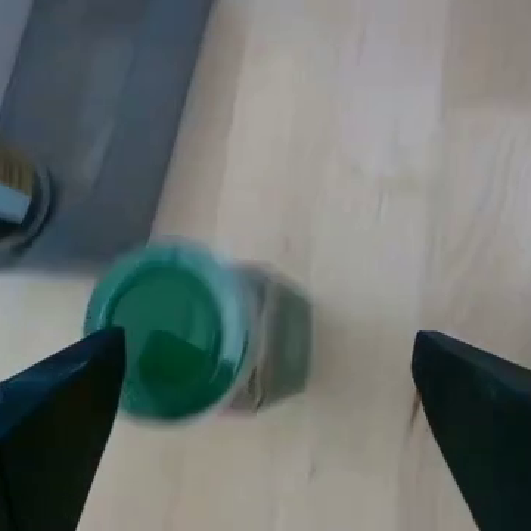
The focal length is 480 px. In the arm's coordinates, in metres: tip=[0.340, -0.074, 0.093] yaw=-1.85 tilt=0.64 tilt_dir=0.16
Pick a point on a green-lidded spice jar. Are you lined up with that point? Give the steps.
Green-lidded spice jar: at (179, 347)
Going straight down, the gripper lands at: (260, 354)
Offset right in the picture ≈ -0.020 m
Offset up in the picture ≈ 0.003 m
Picture right, in the arm's axes = (cos(yaw), sin(yaw)) = (cos(-1.85), sin(-1.85)) = (-0.276, -0.961)
Picture up, in the arm's axes = (-sin(yaw), cos(yaw)) = (0.961, -0.276)
Move = offset right × picture right + offset up × picture up = -0.020 × (-0.276, -0.961) + 0.003 × (0.961, -0.276) = (0.008, 0.018) m
Goal = tip + move = (0.340, -0.074) + (0.008, 0.018) = (0.348, -0.056) m
Length of the move = √(0.008² + 0.018²) = 0.01970 m
Lined up (within 0.02 m)? 0.01970 < 0.02, so yes
